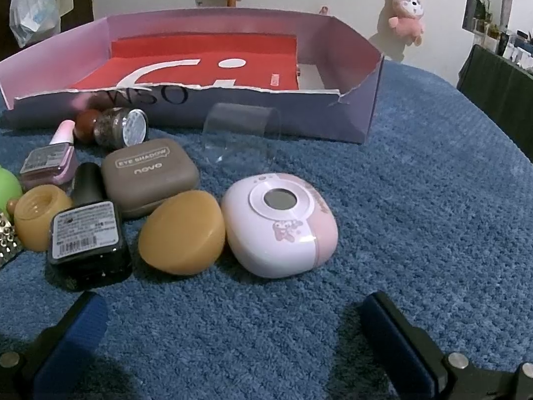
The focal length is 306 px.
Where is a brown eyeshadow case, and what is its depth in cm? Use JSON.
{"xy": [147, 174], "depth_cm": 14.8}
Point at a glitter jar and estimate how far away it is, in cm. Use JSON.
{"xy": [121, 125], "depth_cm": 17.8}
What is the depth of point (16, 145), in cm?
21.1
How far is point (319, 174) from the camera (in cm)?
17.5
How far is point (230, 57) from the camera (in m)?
0.352
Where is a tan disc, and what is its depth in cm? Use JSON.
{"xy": [182, 234], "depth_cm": 11.4}
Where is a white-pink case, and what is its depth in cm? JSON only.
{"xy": [278, 228], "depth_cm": 11.4}
